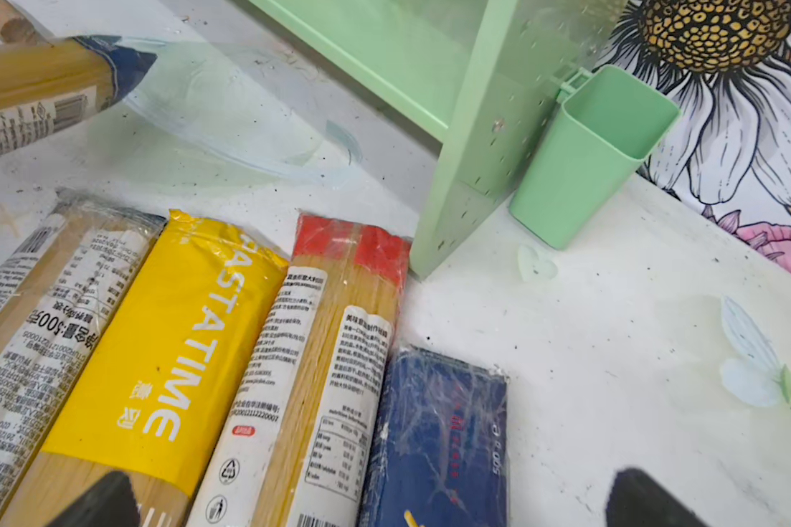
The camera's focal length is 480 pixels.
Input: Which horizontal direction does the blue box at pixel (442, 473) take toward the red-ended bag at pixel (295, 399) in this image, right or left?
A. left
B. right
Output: A.
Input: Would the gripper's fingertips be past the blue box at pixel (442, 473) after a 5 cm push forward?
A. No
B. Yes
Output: A.
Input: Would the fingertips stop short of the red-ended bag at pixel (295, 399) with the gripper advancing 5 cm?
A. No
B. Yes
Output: B.
